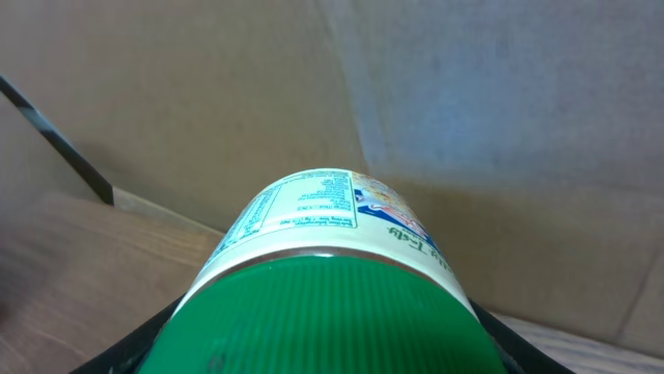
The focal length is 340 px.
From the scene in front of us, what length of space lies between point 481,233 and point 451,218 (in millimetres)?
18

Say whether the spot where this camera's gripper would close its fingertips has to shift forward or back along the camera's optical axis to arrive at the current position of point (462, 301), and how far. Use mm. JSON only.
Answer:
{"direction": "back", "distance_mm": 21}

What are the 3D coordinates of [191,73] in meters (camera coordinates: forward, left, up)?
(0.216, 0.089, 0.072)

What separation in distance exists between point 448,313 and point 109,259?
1.623ft

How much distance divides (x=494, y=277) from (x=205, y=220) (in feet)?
1.01

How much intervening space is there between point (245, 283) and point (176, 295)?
13.30 inches

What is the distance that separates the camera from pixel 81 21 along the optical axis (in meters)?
0.24

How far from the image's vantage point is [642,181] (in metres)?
0.13

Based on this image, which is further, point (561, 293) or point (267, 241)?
point (561, 293)

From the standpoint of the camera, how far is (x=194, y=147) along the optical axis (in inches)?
10.99

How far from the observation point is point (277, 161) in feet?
0.78

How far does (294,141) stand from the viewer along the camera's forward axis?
0.21 meters

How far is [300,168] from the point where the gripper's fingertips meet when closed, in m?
0.14

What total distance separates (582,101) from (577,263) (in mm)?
95

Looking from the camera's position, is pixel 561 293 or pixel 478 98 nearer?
pixel 478 98

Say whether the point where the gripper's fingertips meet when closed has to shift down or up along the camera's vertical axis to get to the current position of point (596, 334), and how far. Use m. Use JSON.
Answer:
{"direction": "down", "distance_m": 0.055}

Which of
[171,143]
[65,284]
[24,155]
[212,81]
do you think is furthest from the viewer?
[24,155]

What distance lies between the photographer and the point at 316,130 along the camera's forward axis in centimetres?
19.7

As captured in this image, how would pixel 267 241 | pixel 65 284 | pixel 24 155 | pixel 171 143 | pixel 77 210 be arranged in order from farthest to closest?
pixel 24 155
pixel 77 210
pixel 65 284
pixel 171 143
pixel 267 241

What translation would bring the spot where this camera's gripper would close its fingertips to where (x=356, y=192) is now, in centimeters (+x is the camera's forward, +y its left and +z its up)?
(0.0, -0.8, 3.3)

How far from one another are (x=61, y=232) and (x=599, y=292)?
0.67m

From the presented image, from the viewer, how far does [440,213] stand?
0.20m

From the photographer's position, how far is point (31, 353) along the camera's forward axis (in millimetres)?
352

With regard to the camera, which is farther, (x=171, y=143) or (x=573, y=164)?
(x=171, y=143)

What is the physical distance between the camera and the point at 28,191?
65.8cm

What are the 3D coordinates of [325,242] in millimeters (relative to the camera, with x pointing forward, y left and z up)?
(73, 1, -12)

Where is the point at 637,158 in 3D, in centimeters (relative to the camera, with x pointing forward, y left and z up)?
(12.5, -11.6, 1.0)
